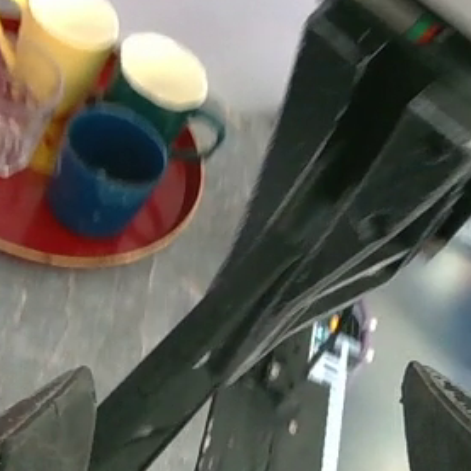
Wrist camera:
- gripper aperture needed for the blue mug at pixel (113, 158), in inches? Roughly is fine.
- 3 inches.
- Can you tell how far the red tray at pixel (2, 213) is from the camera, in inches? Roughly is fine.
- 22 inches.
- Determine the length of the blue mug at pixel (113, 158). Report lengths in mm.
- 117 millimeters.
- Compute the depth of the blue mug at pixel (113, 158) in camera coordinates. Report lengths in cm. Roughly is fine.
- 60 centimeters.
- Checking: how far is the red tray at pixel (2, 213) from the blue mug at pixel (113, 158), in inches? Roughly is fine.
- 4 inches.
